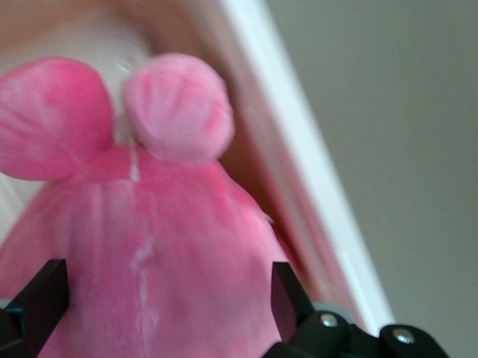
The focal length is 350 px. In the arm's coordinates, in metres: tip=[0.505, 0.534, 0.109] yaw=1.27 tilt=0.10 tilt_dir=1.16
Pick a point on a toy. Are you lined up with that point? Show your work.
Toy: pixel (169, 248)
Going straight down, the gripper lands at: (173, 270)
Gap right in the image ≈ -0.002 m
Gap up in the image ≈ 0.013 m
Image right, in the arm's axes = (cos(yaw), sin(yaw)) = (cos(1.27), sin(1.27)) = (0.296, 0.955)
Image up, in the arm's axes = (-sin(yaw), cos(yaw)) = (-0.955, 0.296)
Move = gap right × image right + gap up × image up = -0.002 × (0.296, 0.955) + 0.013 × (-0.955, 0.296) = (-0.013, 0.002) m
Target = tip + move = (0.505, 0.534) + (-0.013, 0.002) = (0.492, 0.536) m
Distance to move = √((-0.013)² + 0.002²) = 0.013 m
Lined up (within 0.02 m)? 0.013 < 0.02, so yes
